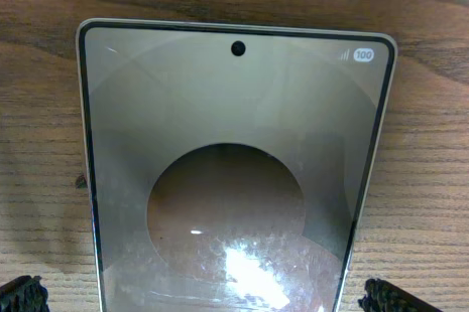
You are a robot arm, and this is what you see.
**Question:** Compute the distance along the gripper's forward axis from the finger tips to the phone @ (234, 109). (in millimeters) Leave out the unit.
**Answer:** 20

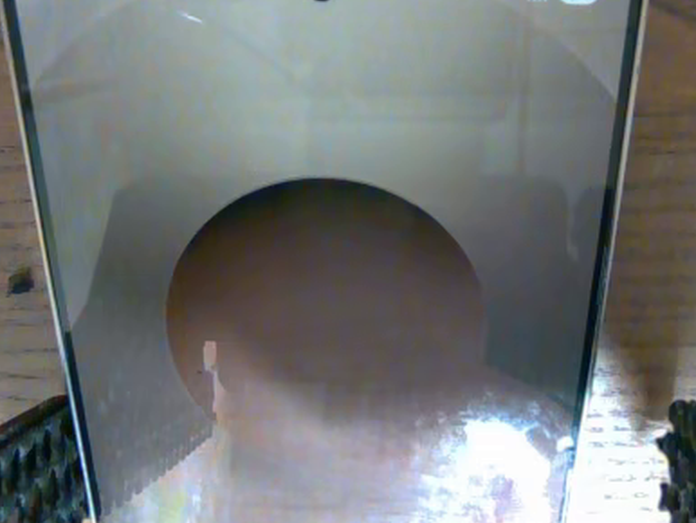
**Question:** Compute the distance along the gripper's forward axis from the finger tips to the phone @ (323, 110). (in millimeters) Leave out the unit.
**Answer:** 6

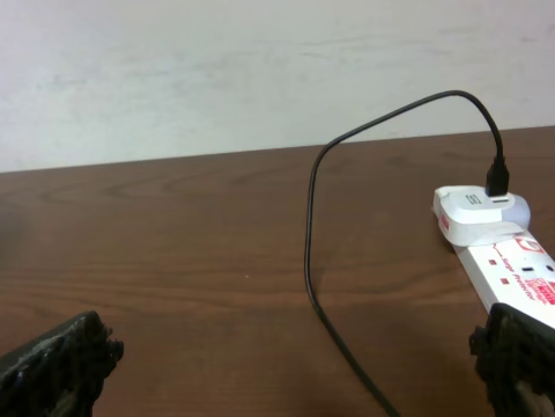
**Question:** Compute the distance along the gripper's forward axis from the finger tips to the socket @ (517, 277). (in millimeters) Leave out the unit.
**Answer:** 174

